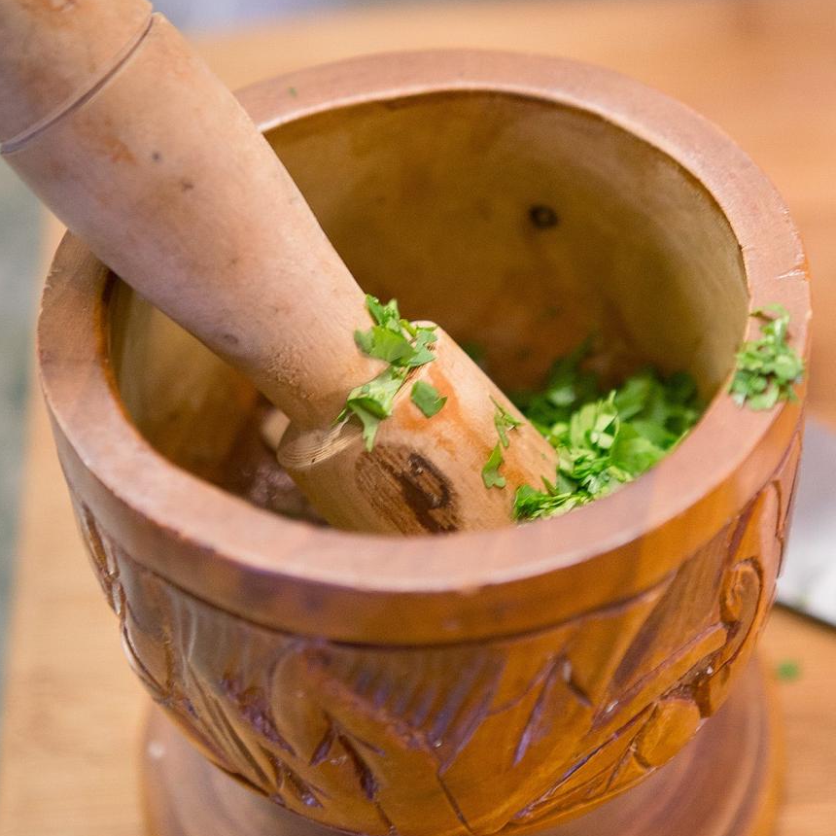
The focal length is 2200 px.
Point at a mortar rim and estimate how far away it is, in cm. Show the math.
Position in the image: (441, 564)
Edge pixels: (100, 519), (806, 273)
Apparent size = sqrt((806 - 100)^2 + (519 - 273)^2) = 748 px
True size: about 11.1 cm
Depth = focal length * true size / apparent size = 2200 * 11.1 / 748 = 32.6 cm
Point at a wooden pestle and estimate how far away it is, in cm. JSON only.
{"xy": [198, 214], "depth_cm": 34.5}
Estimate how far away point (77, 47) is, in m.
0.327
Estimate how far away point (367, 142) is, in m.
0.398
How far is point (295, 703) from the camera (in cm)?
33.2
